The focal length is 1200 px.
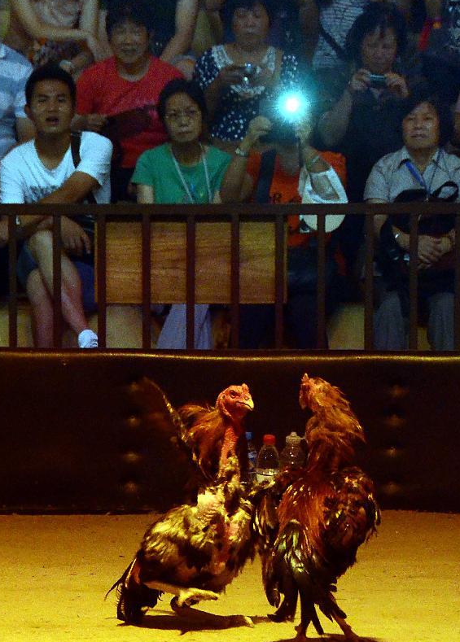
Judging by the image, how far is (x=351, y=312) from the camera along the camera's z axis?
775 cm

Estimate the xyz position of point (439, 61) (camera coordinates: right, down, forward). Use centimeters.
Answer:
(145, -179, 827)

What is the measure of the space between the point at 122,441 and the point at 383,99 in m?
3.37

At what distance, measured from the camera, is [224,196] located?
26.1ft

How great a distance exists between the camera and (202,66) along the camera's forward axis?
328 inches

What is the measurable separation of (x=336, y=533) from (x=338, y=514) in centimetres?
6

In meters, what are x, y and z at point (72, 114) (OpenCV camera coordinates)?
(-1.08, -1.42, 8.26)

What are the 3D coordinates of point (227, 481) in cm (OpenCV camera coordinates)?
(-1, 51, 385)

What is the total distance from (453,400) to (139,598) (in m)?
2.66

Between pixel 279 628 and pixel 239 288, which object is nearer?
pixel 279 628

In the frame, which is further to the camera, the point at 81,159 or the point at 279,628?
the point at 81,159

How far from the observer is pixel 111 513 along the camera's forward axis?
621 centimetres

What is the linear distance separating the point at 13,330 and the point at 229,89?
2.75 metres

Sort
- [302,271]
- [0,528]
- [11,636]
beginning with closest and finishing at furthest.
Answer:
[11,636], [0,528], [302,271]

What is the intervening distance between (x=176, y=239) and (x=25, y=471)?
1.43m

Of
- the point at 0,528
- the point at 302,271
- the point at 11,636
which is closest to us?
the point at 11,636

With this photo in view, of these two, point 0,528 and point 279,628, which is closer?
point 279,628

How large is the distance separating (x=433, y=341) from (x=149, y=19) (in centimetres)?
307

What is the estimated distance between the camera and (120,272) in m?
6.20

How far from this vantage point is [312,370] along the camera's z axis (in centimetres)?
620

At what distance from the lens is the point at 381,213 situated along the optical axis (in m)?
6.01

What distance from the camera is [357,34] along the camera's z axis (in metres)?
8.29

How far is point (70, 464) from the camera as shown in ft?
20.3
